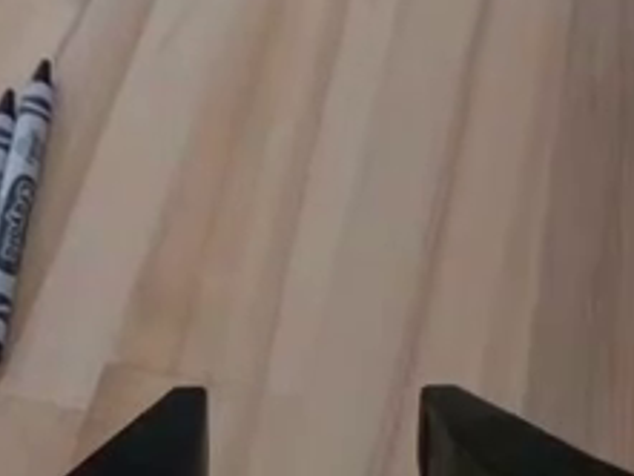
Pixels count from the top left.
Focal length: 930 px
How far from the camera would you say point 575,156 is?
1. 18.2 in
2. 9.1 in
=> 2.
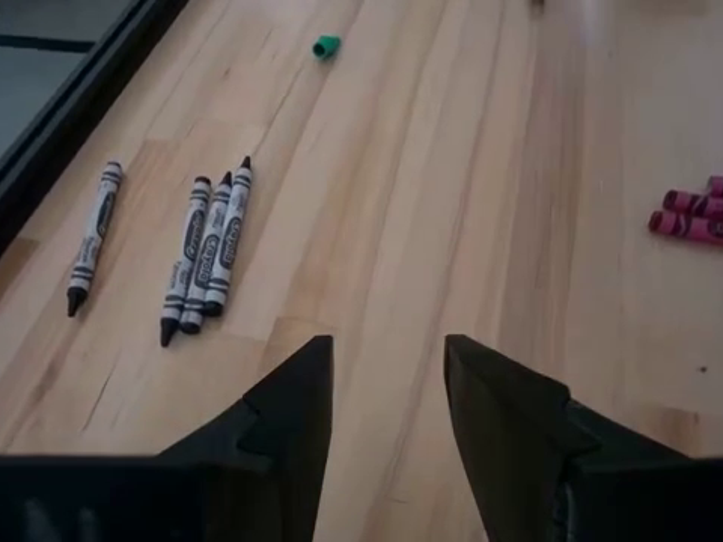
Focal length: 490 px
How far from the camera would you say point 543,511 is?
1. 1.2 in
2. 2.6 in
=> 2.
